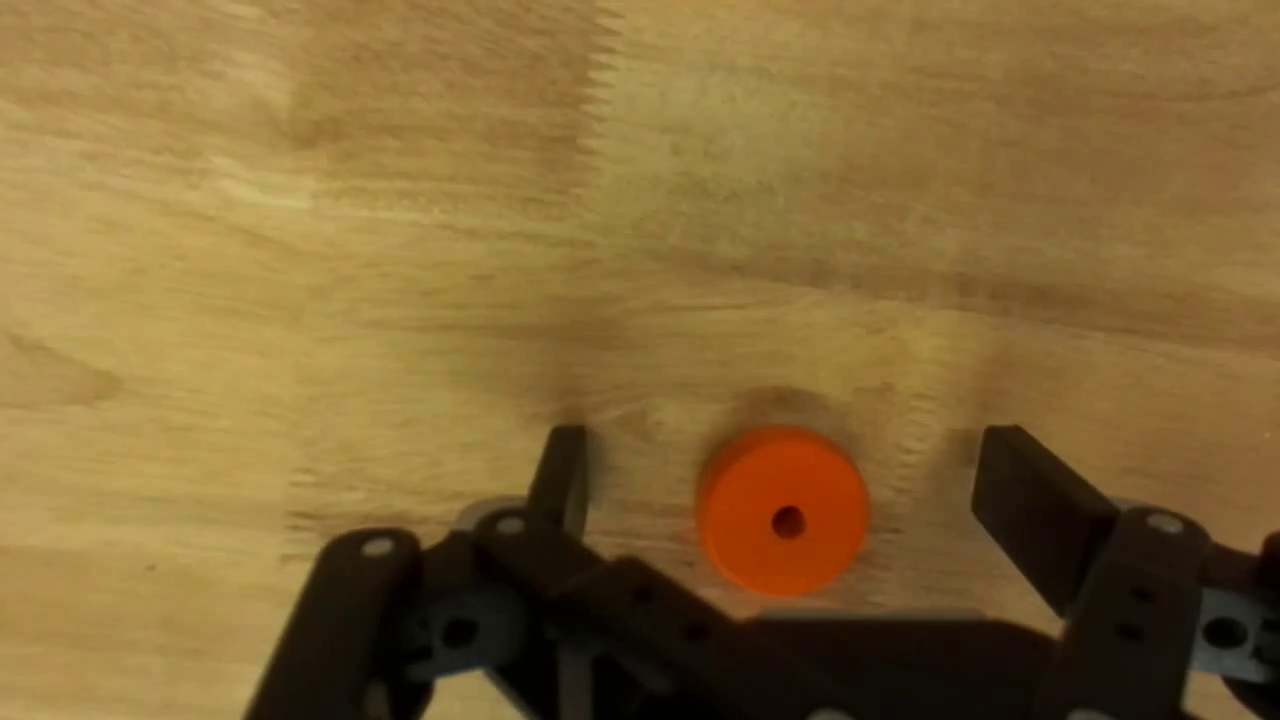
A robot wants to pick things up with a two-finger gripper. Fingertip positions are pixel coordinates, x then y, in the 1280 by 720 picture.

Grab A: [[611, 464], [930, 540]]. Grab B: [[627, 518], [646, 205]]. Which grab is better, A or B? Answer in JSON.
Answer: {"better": "A", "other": "misses"}

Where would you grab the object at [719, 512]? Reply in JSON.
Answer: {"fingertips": [[665, 578], [886, 427]]}

